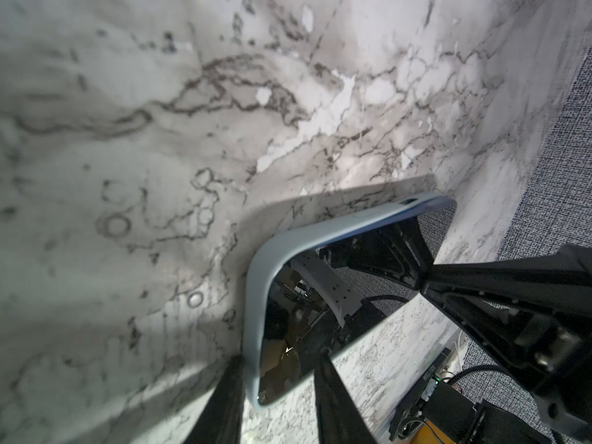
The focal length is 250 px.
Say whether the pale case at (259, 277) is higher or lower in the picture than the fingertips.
Higher
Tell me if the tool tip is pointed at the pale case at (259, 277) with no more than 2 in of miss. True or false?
True
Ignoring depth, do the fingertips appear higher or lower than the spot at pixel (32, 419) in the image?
Higher
